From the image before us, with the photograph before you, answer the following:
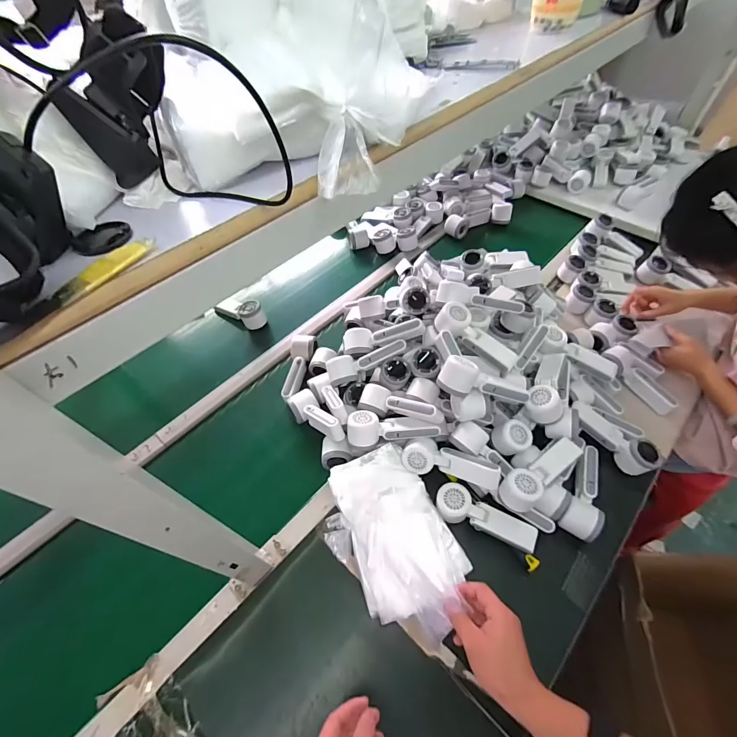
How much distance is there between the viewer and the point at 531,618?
0.57 metres

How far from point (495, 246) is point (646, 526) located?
95.6 centimetres

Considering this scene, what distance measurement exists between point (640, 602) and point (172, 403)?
3.673 feet

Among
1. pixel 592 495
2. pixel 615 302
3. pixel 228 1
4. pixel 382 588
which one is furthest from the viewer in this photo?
pixel 615 302

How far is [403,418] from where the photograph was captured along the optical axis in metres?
0.70

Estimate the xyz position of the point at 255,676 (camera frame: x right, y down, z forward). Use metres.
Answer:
(-0.163, 0.444, 0.532)

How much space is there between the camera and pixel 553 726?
364 millimetres

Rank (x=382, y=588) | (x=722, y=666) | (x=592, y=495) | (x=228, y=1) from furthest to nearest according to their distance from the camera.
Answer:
(x=722, y=666) > (x=592, y=495) > (x=382, y=588) > (x=228, y=1)

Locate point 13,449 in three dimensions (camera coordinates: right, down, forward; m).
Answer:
(-0.213, 0.049, 0.221)

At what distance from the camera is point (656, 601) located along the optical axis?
1.16m

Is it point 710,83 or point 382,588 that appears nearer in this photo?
point 382,588

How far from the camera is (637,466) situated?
672 mm

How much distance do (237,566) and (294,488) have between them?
0.21 m

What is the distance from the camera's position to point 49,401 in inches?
9.34

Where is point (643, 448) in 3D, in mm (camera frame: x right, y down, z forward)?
(502, 146, 672)

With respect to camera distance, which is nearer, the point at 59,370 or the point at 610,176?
the point at 59,370

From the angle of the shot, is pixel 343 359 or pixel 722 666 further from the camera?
pixel 722 666

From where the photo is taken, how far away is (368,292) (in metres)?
1.01

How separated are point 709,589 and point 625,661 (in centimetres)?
55.7

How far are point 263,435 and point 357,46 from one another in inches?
25.89

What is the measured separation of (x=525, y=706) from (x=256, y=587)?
40.9 cm

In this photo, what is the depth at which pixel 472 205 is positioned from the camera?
1.17 metres

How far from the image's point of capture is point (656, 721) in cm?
61.7
